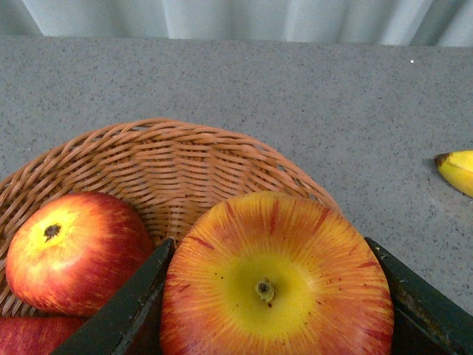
From fingertips to the apple basket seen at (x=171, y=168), what's the distance, in cm? Number only.
12.7
From where this photo was taken, how far away is the banana, in cm? Number only.
23.7
Need the left-right offset of the banana wrt the fingertips. Give it in cm.
16.8 right
